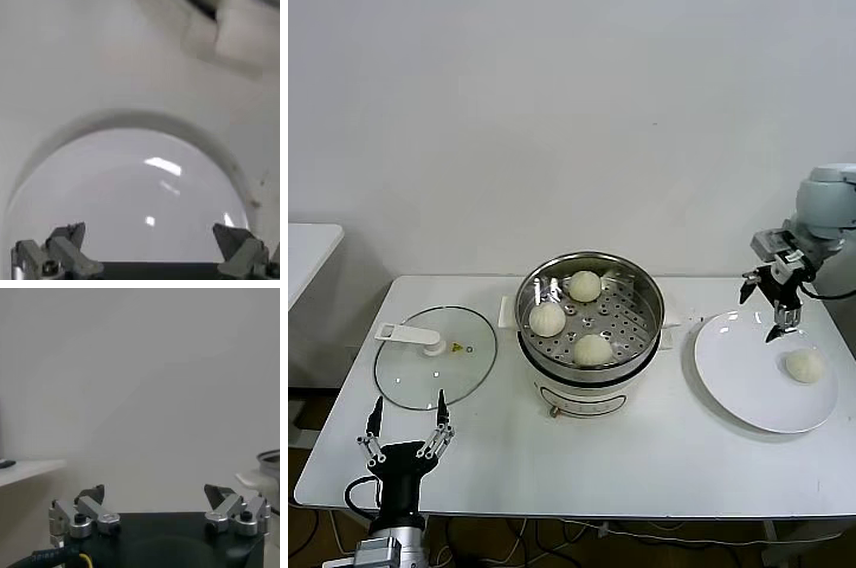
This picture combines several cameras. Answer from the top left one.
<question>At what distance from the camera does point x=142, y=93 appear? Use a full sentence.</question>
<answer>Point x=142, y=93 appears at a camera distance of 17.3 inches.</answer>
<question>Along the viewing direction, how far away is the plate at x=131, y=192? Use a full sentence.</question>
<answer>The depth of the plate at x=131, y=192 is 17.0 inches.</answer>
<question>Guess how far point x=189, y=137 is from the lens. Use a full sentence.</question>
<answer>Point x=189, y=137 appears at a camera distance of 17.5 inches.</answer>
